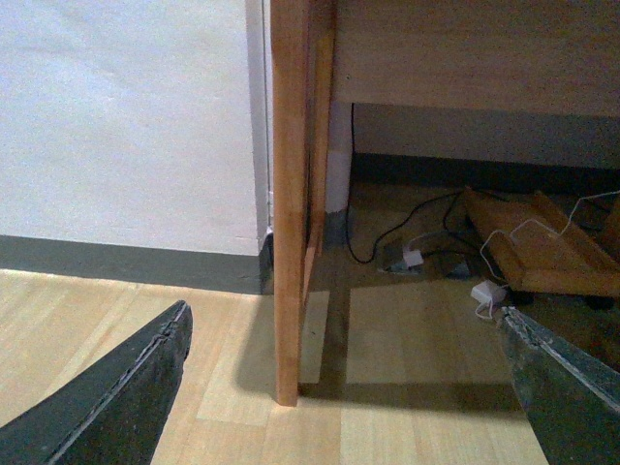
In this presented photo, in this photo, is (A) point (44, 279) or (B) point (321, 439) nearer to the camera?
(B) point (321, 439)

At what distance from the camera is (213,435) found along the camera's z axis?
2.071ft

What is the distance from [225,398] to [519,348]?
67.9 cm

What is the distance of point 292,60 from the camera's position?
380 millimetres

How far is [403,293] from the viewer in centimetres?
97.4

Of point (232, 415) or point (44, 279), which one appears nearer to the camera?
point (232, 415)

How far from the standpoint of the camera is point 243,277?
0.874 m

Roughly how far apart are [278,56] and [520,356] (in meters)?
0.363

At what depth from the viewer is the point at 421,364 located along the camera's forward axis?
763 millimetres

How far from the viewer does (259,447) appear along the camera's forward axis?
0.612 m

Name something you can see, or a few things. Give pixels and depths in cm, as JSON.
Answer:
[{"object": "desk leg", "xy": [289, 194], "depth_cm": 46.9}, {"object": "wood floor", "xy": [407, 379], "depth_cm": 72.9}]

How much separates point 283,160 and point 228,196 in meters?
0.368

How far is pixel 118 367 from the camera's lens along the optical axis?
0.244ft

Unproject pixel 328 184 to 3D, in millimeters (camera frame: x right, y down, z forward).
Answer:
(48, -132, 954)

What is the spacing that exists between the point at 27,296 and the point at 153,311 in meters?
0.307

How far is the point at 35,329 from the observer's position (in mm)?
818

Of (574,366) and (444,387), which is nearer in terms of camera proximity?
(574,366)

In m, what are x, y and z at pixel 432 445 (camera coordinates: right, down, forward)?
(0.196, 0.329, 0.610)
